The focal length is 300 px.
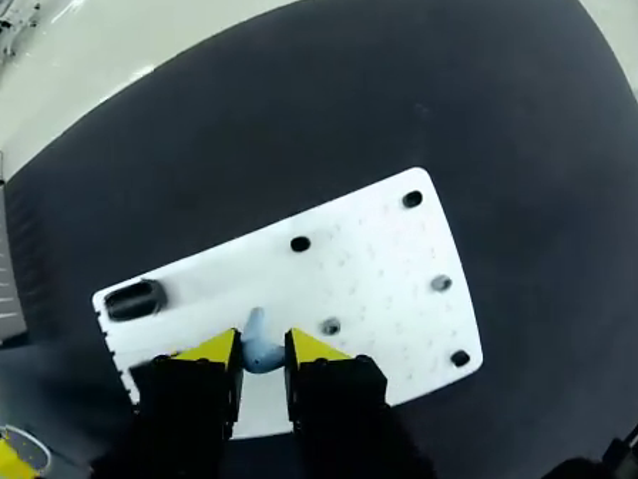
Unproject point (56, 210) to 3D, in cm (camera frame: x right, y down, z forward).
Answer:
(-27.5, -2.8, 22.9)

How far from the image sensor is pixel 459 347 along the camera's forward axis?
0.640 feet

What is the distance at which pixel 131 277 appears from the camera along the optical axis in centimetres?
21.9

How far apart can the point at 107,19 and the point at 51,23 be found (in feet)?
0.62

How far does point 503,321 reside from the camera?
0.20 m

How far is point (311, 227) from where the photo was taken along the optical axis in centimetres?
20.3

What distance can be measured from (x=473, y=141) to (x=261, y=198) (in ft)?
0.55

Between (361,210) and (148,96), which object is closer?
(361,210)

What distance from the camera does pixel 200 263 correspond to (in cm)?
20.8

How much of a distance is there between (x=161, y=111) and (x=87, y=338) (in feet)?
0.77

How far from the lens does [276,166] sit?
21.1 cm

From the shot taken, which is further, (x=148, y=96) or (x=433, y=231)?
(x=148, y=96)

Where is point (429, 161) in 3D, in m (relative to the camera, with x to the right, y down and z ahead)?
(0.081, -0.055, 0.204)

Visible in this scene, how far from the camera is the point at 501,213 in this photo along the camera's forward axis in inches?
7.87

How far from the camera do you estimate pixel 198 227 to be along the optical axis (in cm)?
21.5

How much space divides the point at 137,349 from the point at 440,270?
0.25 m

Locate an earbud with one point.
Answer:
(258,345)
